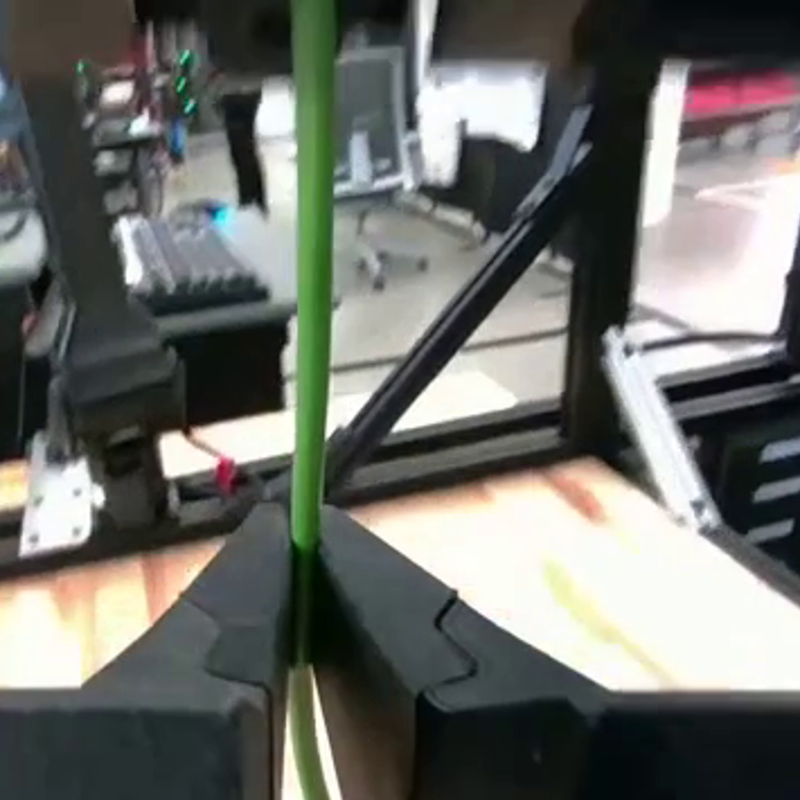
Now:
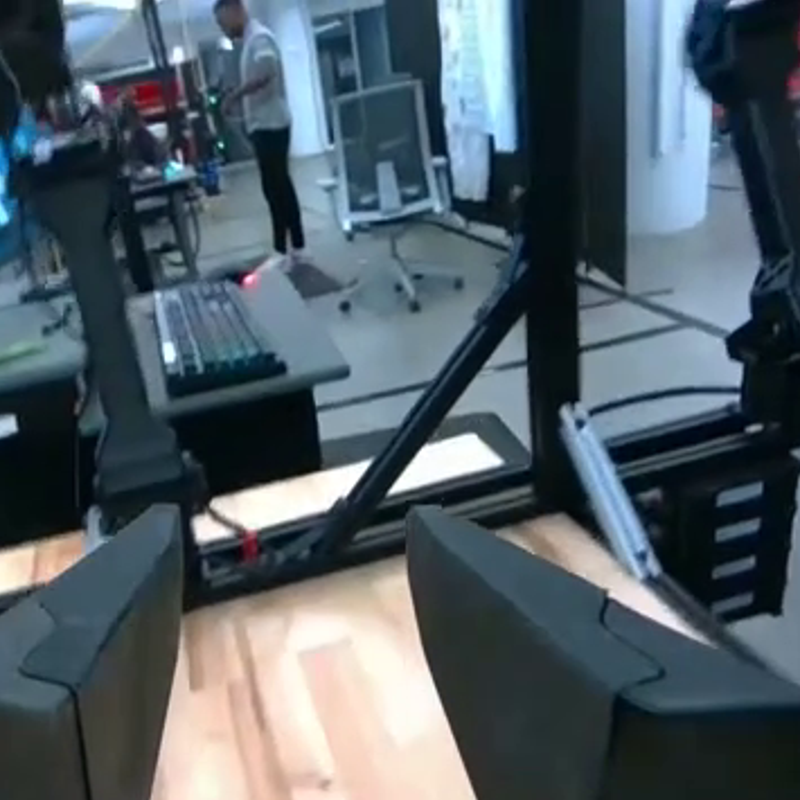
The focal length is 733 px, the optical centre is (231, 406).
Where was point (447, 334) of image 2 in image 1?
[412, 314]
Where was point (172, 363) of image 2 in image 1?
[138, 283]
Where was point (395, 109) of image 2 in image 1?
[372, 81]
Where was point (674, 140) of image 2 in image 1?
hidden
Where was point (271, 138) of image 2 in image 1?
[241, 105]
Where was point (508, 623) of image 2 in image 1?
on the gripper
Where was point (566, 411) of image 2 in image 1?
[613, 335]
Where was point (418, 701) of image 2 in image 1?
hidden
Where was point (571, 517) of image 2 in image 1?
[603, 461]
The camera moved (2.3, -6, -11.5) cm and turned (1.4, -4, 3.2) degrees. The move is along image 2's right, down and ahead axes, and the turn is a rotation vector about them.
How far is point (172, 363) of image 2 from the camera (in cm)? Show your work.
Same point in image 1: (138, 283)
Lens distortion: small
With the camera's turn undone = (138, 283) rotated by (-1.4, 4, -3.2) degrees = (184, 306)
Disparity in y = 306 − 363 = -57 px
Pixels from centre = 306 − 406 = -100 px
Depth = (focal length × move down − pixels from centre × move ahead) ÷ disparity = (733 × (-6) − (-100) × (-11.5)) ÷ (-57) = (-4398 − 1150) ÷ (-57) = -5548 ÷ (-57) = 97.3 cm
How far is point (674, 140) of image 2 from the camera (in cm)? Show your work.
Same point in image 1: hidden, so can't triangulate
Depth ≈ 359.7 cm
